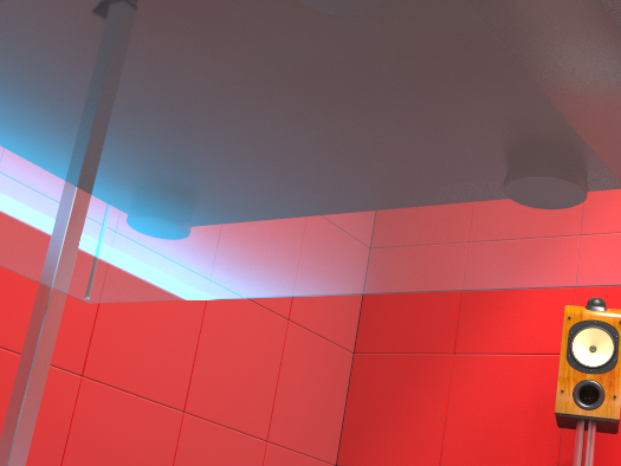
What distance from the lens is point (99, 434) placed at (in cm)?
339

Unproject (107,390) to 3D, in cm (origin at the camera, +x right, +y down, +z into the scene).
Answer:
(-67, 52, 343)

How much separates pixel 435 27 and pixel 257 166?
233mm

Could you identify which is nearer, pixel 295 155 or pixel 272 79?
pixel 272 79

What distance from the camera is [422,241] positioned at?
809 mm

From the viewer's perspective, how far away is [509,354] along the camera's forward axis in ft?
13.8

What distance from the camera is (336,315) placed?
4540 millimetres

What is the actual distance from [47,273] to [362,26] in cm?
65

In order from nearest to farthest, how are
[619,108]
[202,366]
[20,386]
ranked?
1. [619,108]
2. [20,386]
3. [202,366]

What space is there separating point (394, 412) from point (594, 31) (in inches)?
157

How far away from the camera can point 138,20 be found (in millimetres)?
560

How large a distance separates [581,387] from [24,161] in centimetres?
287

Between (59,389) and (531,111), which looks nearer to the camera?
(531,111)

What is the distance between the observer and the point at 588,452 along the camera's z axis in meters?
3.34

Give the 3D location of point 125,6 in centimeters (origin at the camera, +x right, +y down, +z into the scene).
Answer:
(-10, -12, 55)

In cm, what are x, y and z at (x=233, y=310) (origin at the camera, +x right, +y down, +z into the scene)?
(-29, 30, 398)

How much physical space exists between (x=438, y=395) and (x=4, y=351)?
1.90m

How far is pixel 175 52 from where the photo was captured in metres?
0.59

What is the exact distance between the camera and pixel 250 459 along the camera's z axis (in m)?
4.00

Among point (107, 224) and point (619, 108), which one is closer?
point (619, 108)

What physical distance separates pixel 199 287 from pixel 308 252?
0.20m

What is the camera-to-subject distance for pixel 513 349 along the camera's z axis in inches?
165

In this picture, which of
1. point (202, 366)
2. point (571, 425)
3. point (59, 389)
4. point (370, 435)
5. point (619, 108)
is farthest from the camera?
point (370, 435)
